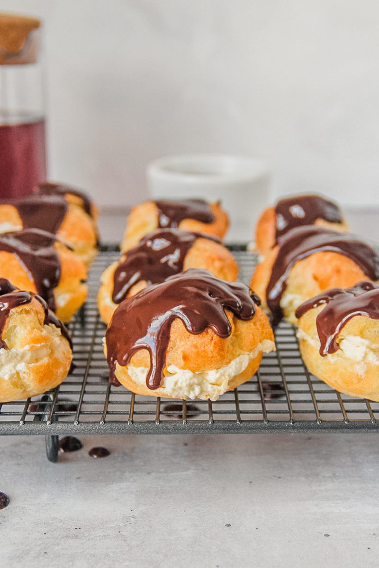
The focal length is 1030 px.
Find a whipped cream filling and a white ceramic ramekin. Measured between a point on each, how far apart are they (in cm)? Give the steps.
Whipped cream filling: at (202, 378), depth ≈ 43.6 cm
White ceramic ramekin: at (214, 185), depth ≈ 65.8 cm
Gap across the image ≈ 10.4 cm
Depth gap = 65.8 - 43.6 = 22.2 cm
Distance = √(gap across the image² + depth gap²) = √(10.4² + 22.2²) = 24.5 cm
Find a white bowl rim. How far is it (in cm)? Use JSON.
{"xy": [203, 160], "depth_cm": 72.8}
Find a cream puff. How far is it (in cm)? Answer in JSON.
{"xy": [188, 337], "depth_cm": 43.0}
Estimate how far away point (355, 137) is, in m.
0.78
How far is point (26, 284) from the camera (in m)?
0.50
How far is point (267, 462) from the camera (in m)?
0.45
